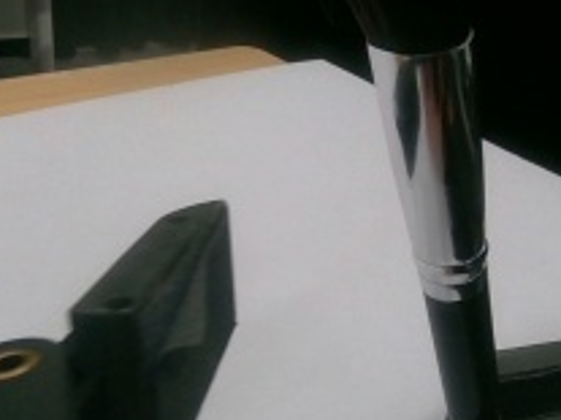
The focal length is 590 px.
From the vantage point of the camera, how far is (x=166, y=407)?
74mm

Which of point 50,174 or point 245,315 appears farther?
point 50,174

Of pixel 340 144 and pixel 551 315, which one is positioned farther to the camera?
pixel 340 144

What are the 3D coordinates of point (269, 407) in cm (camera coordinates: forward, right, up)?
(24.6, -0.4, -8.2)

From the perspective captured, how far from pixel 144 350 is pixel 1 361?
16mm

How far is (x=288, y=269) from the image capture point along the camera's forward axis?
325mm

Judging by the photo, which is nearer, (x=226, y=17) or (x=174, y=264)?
(x=174, y=264)

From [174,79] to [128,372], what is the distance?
0.516 meters

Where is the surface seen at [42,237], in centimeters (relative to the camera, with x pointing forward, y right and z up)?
(31.7, -12.0, -1.4)

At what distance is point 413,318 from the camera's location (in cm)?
30.4

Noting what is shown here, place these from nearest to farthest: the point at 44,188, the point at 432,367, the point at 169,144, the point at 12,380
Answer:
the point at 12,380, the point at 432,367, the point at 44,188, the point at 169,144

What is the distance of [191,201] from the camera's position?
36.5cm

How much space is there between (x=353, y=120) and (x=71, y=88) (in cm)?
23.5

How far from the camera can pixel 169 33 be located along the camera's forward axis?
93.37 inches

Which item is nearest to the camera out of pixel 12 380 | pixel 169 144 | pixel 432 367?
pixel 12 380

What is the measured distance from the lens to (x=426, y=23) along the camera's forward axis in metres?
0.065

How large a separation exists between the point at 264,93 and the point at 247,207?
188 millimetres

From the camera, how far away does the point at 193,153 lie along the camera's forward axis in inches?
16.39

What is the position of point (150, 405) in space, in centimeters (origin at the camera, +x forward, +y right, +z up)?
(7.1, -1.5, -2.3)

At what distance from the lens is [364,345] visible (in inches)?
11.15

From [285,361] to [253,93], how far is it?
309mm

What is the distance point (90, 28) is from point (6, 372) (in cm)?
225.3

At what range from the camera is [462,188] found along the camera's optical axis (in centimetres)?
8.1
